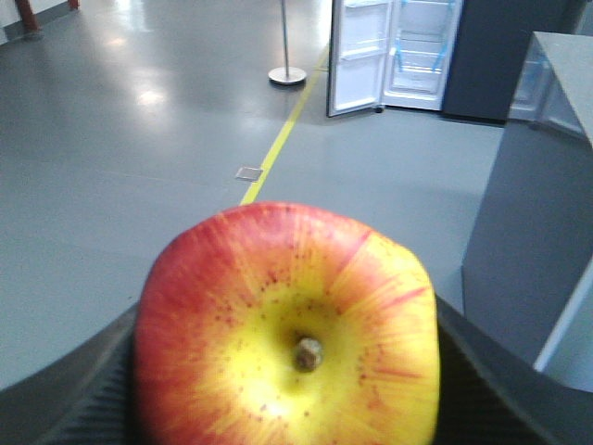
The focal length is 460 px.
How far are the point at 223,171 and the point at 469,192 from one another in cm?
122.0

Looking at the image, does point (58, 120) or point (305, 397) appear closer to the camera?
point (305, 397)

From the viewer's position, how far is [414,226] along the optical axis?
2.010m

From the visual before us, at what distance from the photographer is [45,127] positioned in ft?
9.016

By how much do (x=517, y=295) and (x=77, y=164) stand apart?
2.178 m

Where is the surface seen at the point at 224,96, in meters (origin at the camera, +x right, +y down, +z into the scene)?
(-0.472, -0.751, 3.087)

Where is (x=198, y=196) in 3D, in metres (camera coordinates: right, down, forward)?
(-0.459, -0.058, 2.185)

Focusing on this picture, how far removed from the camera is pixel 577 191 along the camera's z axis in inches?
32.91

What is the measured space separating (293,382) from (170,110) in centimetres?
300.8

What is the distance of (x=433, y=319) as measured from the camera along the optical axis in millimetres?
93

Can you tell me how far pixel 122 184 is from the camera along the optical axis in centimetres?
226.8

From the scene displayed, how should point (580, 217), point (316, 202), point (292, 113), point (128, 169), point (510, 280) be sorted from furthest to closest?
point (292, 113) > point (128, 169) > point (316, 202) > point (510, 280) > point (580, 217)

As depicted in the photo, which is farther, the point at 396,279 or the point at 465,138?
the point at 465,138

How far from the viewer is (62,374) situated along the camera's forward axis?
3.15 inches

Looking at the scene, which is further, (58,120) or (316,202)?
(58,120)

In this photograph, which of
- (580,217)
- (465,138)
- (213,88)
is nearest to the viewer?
(580,217)

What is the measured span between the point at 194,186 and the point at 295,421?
2223mm

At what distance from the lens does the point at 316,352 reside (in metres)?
0.091

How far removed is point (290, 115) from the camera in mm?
2855

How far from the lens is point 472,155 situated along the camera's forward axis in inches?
97.72

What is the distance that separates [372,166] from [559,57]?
129.6cm

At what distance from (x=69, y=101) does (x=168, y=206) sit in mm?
1457

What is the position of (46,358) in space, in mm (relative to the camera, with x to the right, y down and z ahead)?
(-799, 485, 1490)
